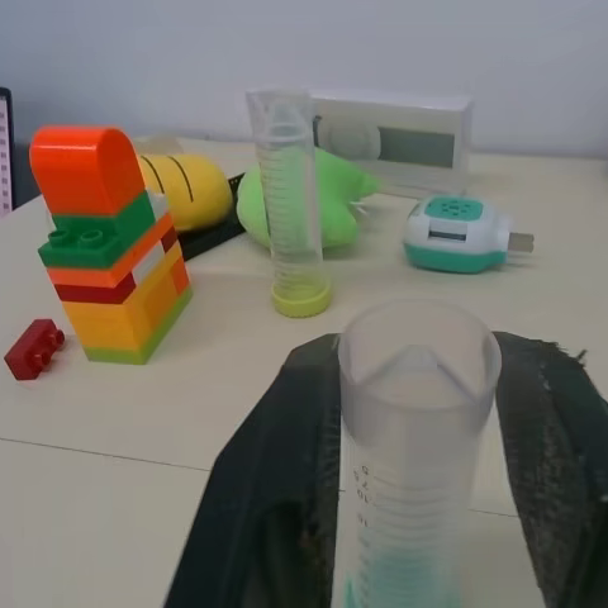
**How far apart are the green plush at pixel x=332, y=204 and the coloured block tower at pixel x=104, y=242 in real space, point to point?**
15.0 centimeters

**Who is nearer to the camera, the coloured block tower at pixel x=104, y=242 or the green plush at pixel x=332, y=204?**
the coloured block tower

**Please report the distance between the lens and the small red brick at pixel x=33, y=348.**
26.2 centimeters

